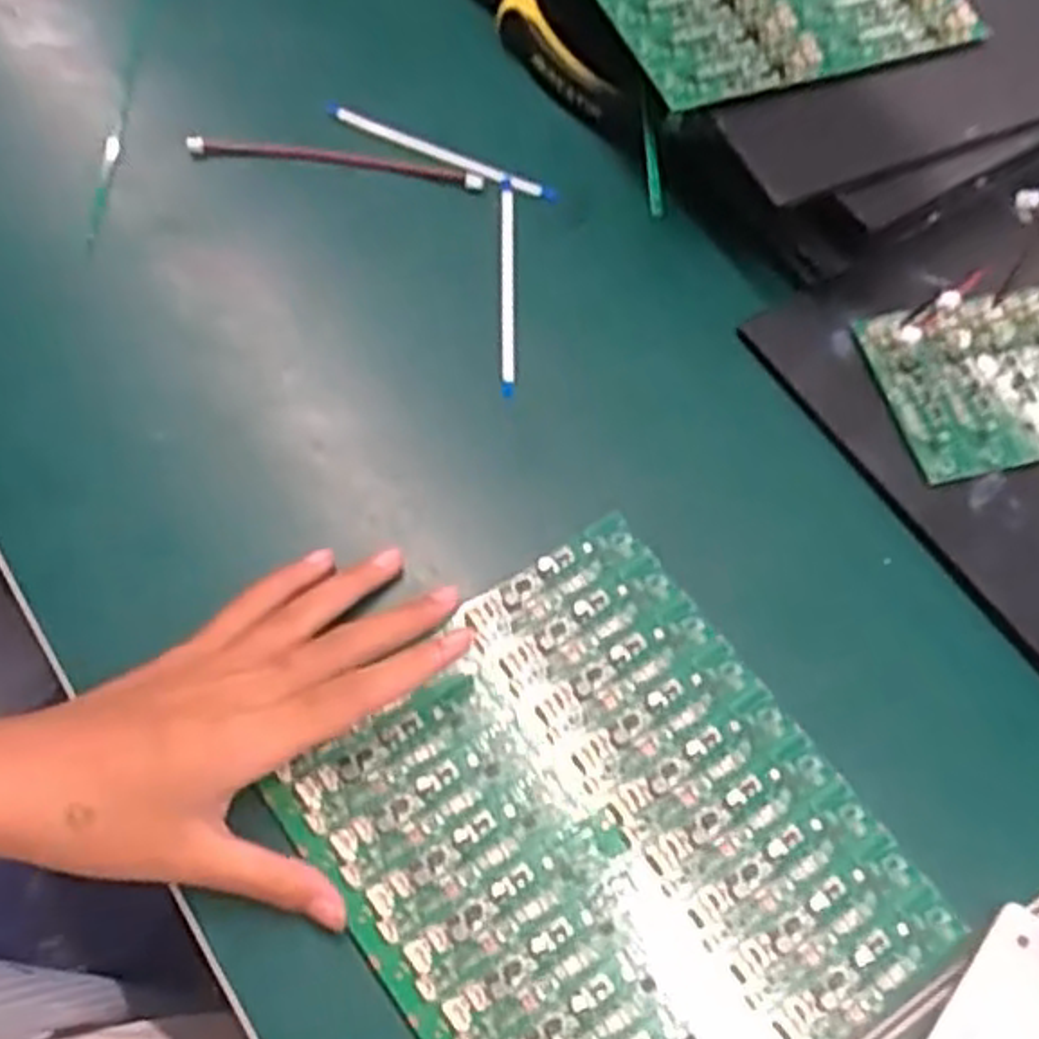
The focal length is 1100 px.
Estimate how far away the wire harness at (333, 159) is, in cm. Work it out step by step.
Edge pixels: (186, 144), (482, 180)
Real span ≈ 13.6 cm
Apparent span = √((482 - 186)² + (180 - 144)²) = 298 px
Depth = focal length · real span / apparent span = 1100 · 13.6 / 298 = 50.2 cm
